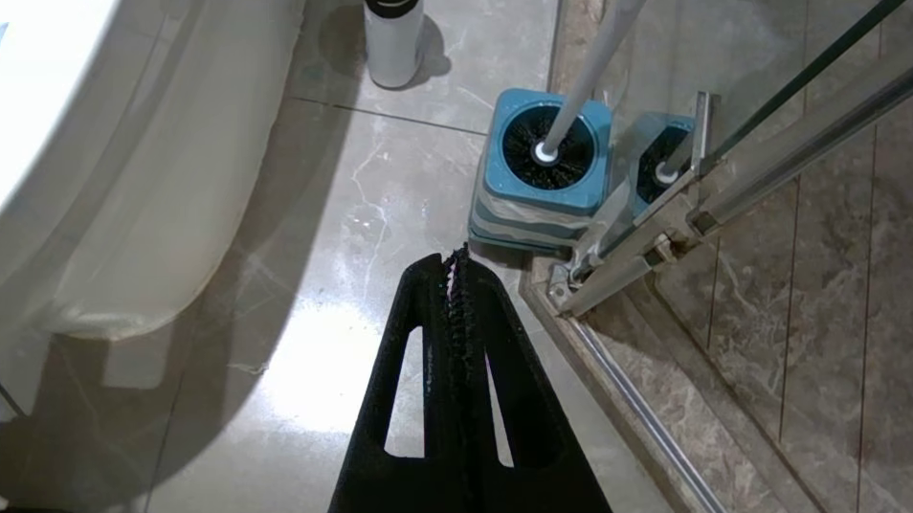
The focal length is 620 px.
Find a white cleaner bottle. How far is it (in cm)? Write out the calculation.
Pixel: (403, 62)
Edges: (365, 24), (422, 24)
Size in pixels = 422 - 365 = 57 px
Real size ≈ 5.6 cm
Depth = focal length * real size / size in pixels = 620 * 5.6 / 57 = 60.9 cm
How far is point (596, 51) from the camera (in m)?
0.380
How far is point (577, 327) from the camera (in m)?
0.585
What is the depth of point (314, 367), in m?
0.624
